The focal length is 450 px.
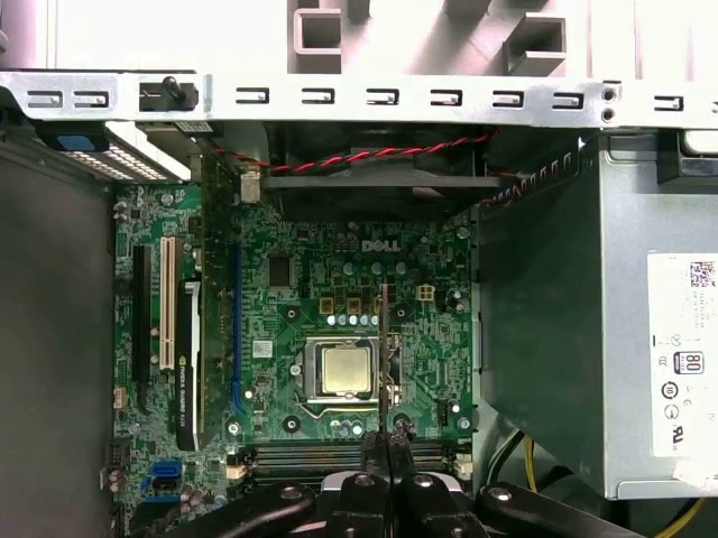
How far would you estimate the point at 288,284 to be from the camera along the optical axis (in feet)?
1.004

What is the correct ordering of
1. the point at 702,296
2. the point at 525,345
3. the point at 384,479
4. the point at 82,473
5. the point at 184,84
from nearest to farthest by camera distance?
the point at 384,479 → the point at 184,84 → the point at 702,296 → the point at 525,345 → the point at 82,473

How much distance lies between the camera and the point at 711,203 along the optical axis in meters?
0.174

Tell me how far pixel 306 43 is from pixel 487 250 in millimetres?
190

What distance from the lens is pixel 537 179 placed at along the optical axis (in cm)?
22.6

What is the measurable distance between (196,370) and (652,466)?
21.0cm

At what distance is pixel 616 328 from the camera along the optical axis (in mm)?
171

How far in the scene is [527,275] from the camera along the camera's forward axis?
9.44 inches

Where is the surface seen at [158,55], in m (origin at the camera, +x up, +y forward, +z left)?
(0.160, 0.321, 0.145)

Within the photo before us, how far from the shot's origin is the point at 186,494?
29.2cm

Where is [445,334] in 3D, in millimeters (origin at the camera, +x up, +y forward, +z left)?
(-42, 312, -62)

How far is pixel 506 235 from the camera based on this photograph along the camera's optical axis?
0.888 feet

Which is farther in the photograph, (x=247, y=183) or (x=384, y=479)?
(x=247, y=183)

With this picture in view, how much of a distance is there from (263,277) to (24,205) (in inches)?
5.47

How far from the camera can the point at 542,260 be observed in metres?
0.222

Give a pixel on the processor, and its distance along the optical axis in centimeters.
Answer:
(342,371), 30.2 centimeters

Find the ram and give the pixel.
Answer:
[384,346]

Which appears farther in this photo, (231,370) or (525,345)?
(231,370)

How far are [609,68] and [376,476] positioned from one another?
0.355 metres
